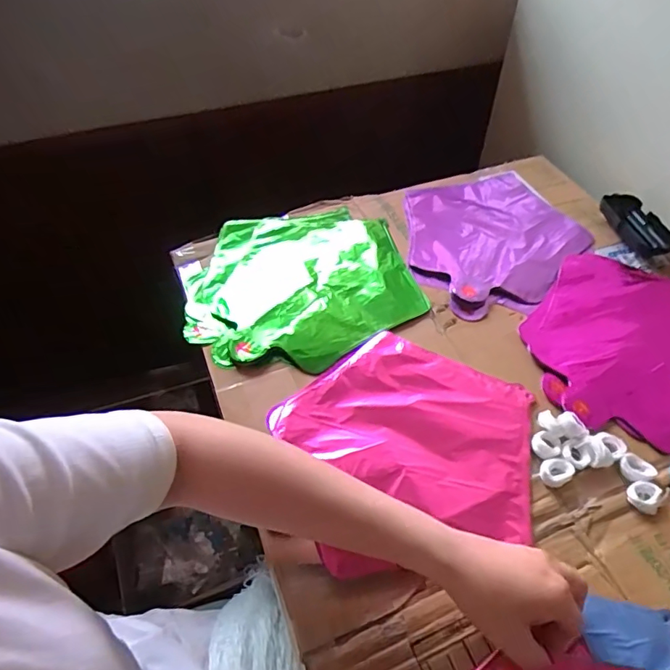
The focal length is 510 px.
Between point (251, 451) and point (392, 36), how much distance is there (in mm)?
1046

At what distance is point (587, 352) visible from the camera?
533 millimetres

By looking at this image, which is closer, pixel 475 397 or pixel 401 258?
pixel 475 397

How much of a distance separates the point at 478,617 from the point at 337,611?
4.48 inches

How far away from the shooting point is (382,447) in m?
0.464

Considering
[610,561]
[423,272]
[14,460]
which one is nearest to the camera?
[14,460]

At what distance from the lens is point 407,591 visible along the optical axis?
1.309 feet

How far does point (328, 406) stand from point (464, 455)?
0.439 ft

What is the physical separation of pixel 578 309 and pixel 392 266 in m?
0.218

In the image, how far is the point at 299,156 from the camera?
3.282ft

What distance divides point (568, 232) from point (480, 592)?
1.614 ft

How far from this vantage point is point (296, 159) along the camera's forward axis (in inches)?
39.53

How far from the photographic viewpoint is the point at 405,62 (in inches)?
46.34

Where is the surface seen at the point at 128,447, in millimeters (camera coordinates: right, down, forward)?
(-133, 72, 327)

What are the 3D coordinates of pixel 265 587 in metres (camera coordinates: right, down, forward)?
(-0.079, 0.284, 0.571)

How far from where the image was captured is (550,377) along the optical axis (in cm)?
51.0

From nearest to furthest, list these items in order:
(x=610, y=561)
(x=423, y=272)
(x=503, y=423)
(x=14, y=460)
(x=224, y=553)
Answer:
(x=14, y=460)
(x=610, y=561)
(x=503, y=423)
(x=423, y=272)
(x=224, y=553)

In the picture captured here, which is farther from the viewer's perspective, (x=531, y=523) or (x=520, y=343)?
(x=520, y=343)

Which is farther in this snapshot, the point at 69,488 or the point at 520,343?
the point at 520,343

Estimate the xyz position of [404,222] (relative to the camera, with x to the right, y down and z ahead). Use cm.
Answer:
(9.3, -14.9, 67.8)

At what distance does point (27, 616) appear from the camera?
23.9 cm

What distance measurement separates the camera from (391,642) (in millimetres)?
379
